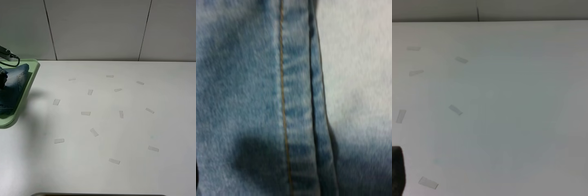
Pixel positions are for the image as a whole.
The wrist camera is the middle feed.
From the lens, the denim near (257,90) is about 14.4 centimeters away.
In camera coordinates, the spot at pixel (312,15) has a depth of 14.1 centimeters.
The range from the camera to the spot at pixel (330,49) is 13.8 centimeters.
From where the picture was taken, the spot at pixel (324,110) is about 13.9 centimeters away.
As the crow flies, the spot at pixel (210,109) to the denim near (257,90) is 3.1 centimeters.
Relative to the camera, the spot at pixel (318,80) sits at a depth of 13.9 centimeters.
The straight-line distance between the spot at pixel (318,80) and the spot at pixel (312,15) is 3.7 centimeters.
